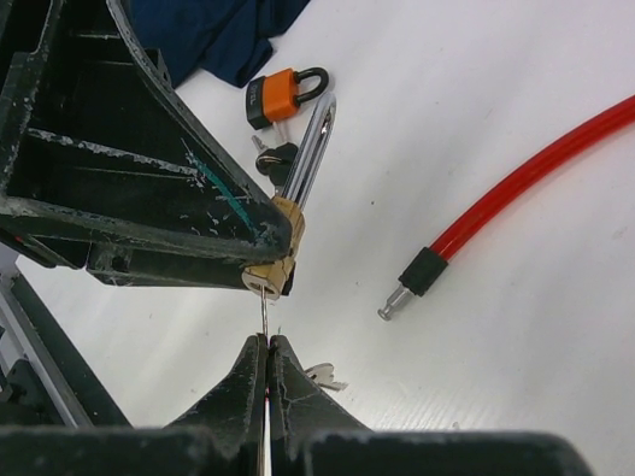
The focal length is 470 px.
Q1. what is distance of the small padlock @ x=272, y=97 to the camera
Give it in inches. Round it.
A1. 15 inches

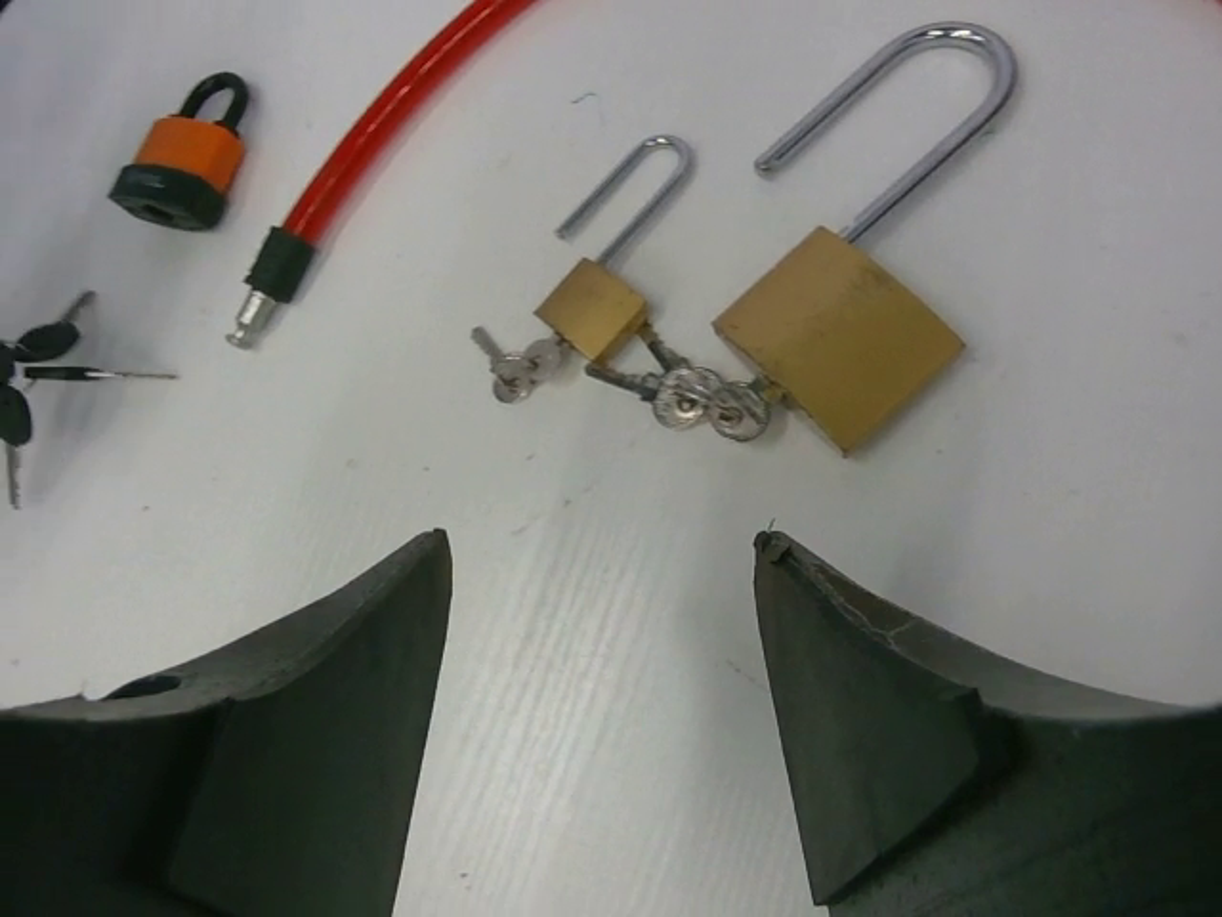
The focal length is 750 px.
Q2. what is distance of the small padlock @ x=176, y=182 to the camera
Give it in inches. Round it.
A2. 12 inches

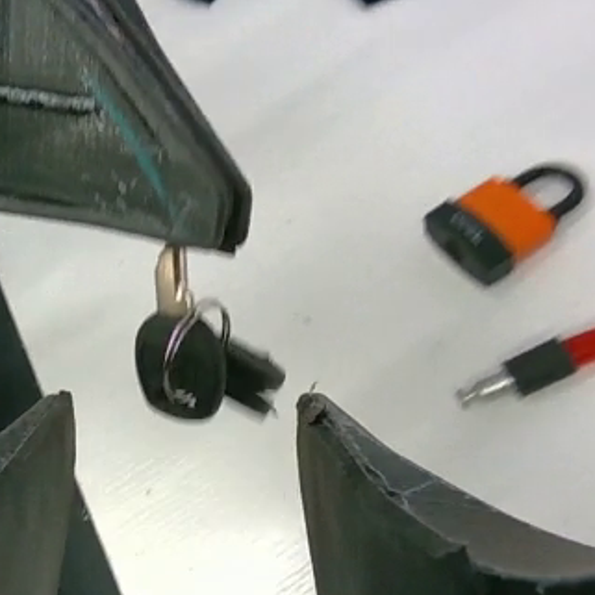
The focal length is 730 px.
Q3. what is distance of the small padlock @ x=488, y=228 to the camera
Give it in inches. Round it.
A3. 13 inches

